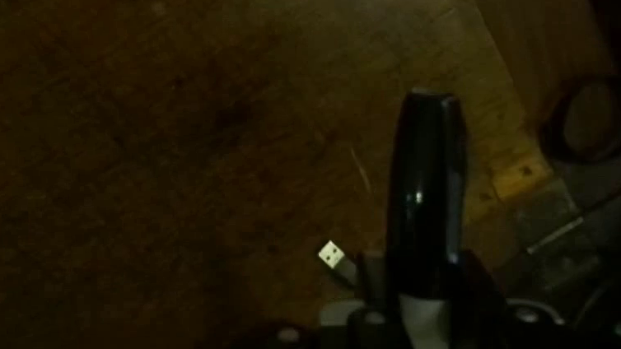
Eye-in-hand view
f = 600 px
Q1. How far from the camera would you say the USB plug at (332, 254) is? A rough figure will do. Answer in a sentence.
A1. The distance from the camera to the USB plug at (332, 254) comes out to 35 cm.

Q2. Distance of point (573, 165) from the lens? A rough figure will do. Answer in a sentence.
A2. The camera sees point (573, 165) at a depth of 37 cm.

Q3. Give the depth of point (296, 341) relative to the camera. A rough figure will do. Answer in a sentence.
A3. The distance from the camera to point (296, 341) is 12 cm.

Q4. Not the pixel distance, the real one: how far is the USB plug at (332, 254) from point (578, 204)? A rough figure will do. Answer in a sentence.
A4. The distance of the USB plug at (332, 254) from point (578, 204) is about 16 cm.

Q5. Out of point (310, 7) and point (578, 204), which one is the farther away? Answer in a sentence.
A5. Of point (310, 7) and point (578, 204), the more remote from the camera is point (578, 204).

Q6. Distance of point (44, 286) from camera < 47 cm? Answer yes or no.
A6. Yes

Q7. How far do you reckon point (548, 165) is from point (310, 7)? A rough figure will do. Answer in a sentence.
A7. The Euclidean distance from point (548, 165) to point (310, 7) measures 17 cm.

Q8. What's the distance from my viewpoint to point (548, 165)? A rough figure will do. Answer in a sentence.
A8. Point (548, 165) sits 37 cm from the camera.

